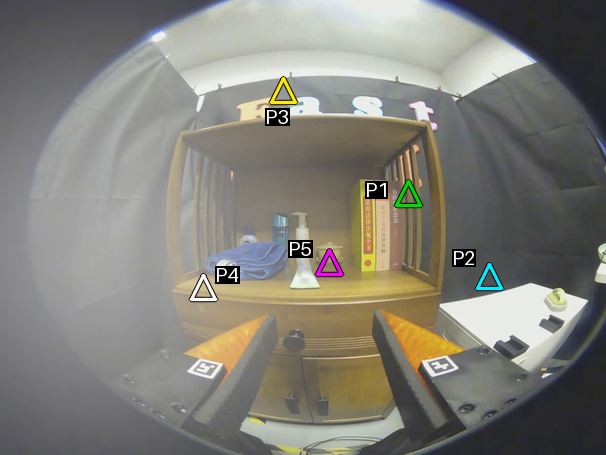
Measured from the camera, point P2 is 86 cm away.
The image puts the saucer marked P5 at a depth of 60 cm.
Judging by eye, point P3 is 106 cm from the camera.
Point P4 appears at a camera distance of 37 cm.
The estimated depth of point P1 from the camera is 47 cm.
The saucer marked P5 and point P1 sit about 32 cm from each other.
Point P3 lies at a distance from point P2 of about 190 cm.
